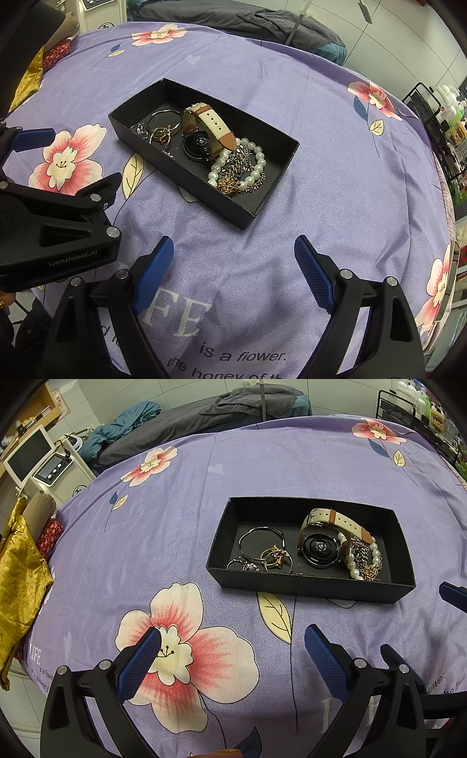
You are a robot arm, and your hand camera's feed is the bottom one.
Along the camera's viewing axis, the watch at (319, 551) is 17 cm out.
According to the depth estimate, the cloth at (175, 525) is 25 cm from the camera.
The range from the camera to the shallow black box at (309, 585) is 14 cm.
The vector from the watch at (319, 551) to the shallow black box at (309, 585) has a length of 5 cm.
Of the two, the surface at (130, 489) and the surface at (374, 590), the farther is the surface at (130, 489).
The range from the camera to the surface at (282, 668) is 14 cm.
